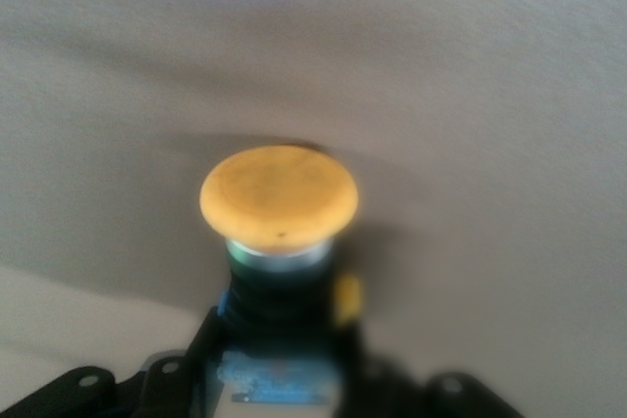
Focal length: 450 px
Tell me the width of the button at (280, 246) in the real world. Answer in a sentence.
The button at (280, 246) measures 3.8cm across.
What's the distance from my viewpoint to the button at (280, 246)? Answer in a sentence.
The estimated depth of the button at (280, 246) from the camera is 10.0cm.
